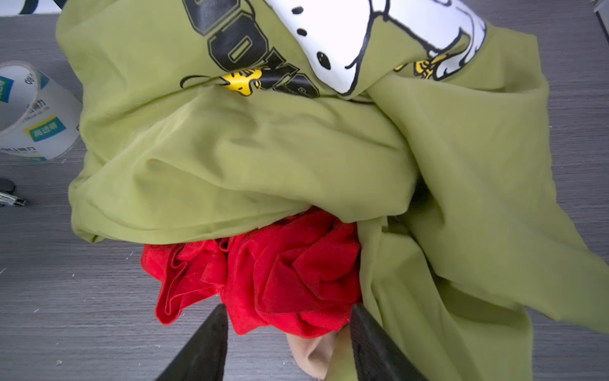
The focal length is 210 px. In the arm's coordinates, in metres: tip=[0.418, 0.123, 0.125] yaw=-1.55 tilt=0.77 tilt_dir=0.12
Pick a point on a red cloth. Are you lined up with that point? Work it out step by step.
Red cloth: pixel (279, 274)
Where the gripper would land if it went straight down: (294, 301)
Error right in the image ≈ -0.009 m
Error up in the image ≈ 0.014 m
Image right, in the arm's axes = (cos(yaw), sin(yaw)) = (cos(-1.55), sin(-1.55)) = (0.021, -1.000)
Image up, in the arm's axes = (-sin(yaw), cos(yaw)) = (1.000, 0.021)
Move = error right · image right + error up · image up = -0.009 · (0.021, -1.000) + 0.014 · (1.000, 0.021) = (0.014, 0.009) m
Target = tip + move = (0.418, 0.123) + (0.014, 0.009) = (0.432, 0.132) m
Length of the move = √(0.014² + 0.009²) = 0.017 m
Lined up (within 0.02 m)? 0.017 < 0.02, so yes
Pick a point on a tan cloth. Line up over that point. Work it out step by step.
Tan cloth: pixel (313, 354)
Where the gripper would land if it went straight down: (294, 301)
Error right in the image ≈ 0.010 m
Error up in the image ≈ -0.037 m
Image right, in the arm's axes = (cos(yaw), sin(yaw)) = (cos(-1.55), sin(-1.55)) = (0.021, -1.000)
Image up, in the arm's axes = (-sin(yaw), cos(yaw)) = (1.000, 0.021)
Move = error right · image right + error up · image up = 0.010 · (0.021, -1.000) + (-0.037) · (1.000, 0.021) = (-0.037, -0.011) m
Target = tip + move = (0.418, 0.123) + (-0.037, -0.011) = (0.381, 0.112) m
Length of the move = √((-0.037)² + (-0.011)²) = 0.039 m
Lined up to begin with (within 0.02 m)? 0.039 ≥ 0.02, so no
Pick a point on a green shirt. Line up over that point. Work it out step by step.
Green shirt: pixel (263, 158)
Where the gripper would land if it went straight down: (294, 301)
Error right in the image ≈ -0.015 m
Error up in the image ≈ 0.075 m
Image right, in the arm's axes = (cos(yaw), sin(yaw)) = (cos(-1.55), sin(-1.55)) = (0.021, -1.000)
Image up, in the arm's axes = (-sin(yaw), cos(yaw)) = (1.000, 0.021)
Move = error right · image right + error up · image up = -0.015 · (0.021, -1.000) + 0.075 · (1.000, 0.021) = (0.075, 0.017) m
Target = tip + move = (0.418, 0.123) + (0.075, 0.017) = (0.493, 0.140) m
Length of the move = √(0.075² + 0.017²) = 0.077 m
Lined up to begin with (within 0.02 m)? 0.077 ≥ 0.02, so no
